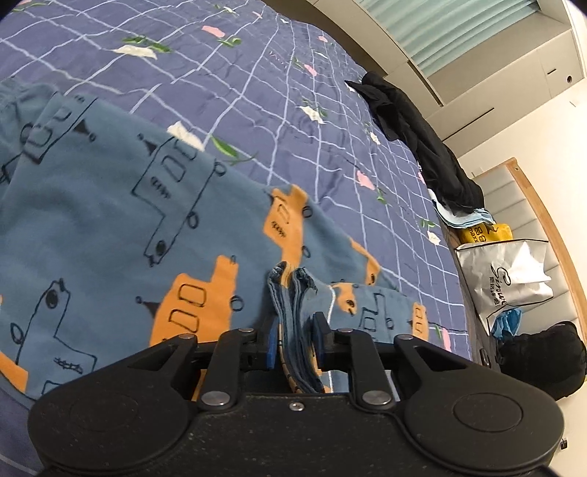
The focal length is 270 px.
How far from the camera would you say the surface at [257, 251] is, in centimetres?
Approximately 18.7 centimetres

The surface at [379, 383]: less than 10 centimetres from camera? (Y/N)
Y

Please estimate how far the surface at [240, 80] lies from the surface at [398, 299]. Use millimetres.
Approximately 324 millimetres

